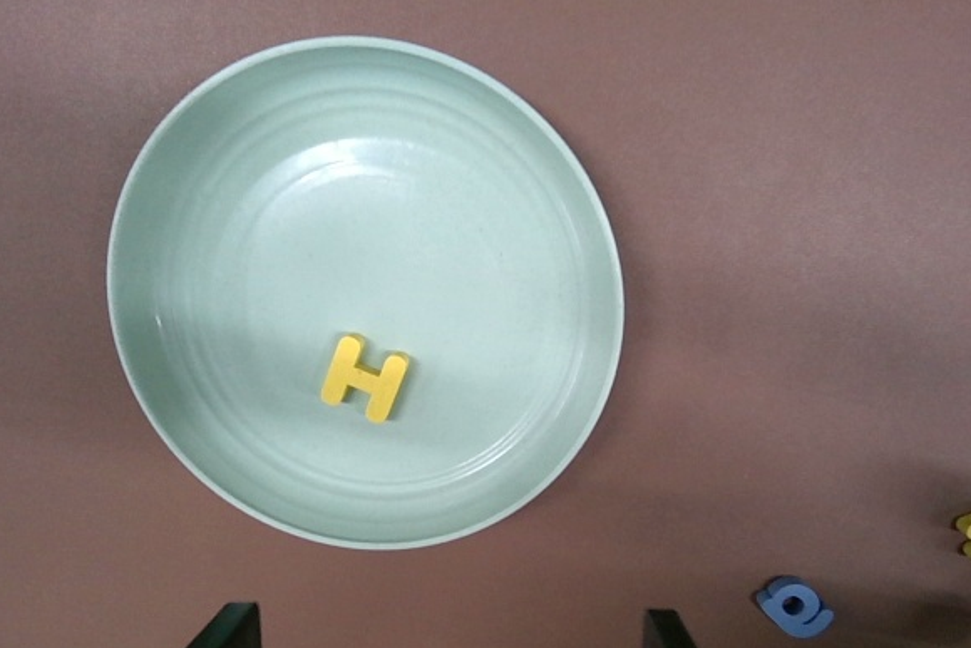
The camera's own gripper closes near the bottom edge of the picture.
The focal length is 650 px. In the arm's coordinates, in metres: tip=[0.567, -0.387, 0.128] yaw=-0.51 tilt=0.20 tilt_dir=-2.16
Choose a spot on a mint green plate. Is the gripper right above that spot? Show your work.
Mint green plate: at (205, 154)
Where the gripper would land: (474, 454)
Offset right in the picture ≈ -0.099 m
Offset up in the picture ≈ 0.126 m
Picture right, in the arm's axes = (cos(yaw), sin(yaw)) = (cos(-0.51), sin(-0.51)) = (0.873, -0.488)
Picture up, in the arm's axes = (-sin(yaw), cos(yaw)) = (0.488, 0.873)
Move = offset right * picture right + offset up * picture up = -0.099 * (0.873, -0.488) + 0.126 * (0.488, 0.873) = (-0.025, 0.158) m
Target = tip + move = (0.567, -0.387) + (-0.025, 0.158) = (0.542, -0.229) m
Distance to move = sqrt((-0.025)^2 + 0.158^2) = 0.160 m
Lined up (within 0.02 m)? 0.160 >= 0.02, so no
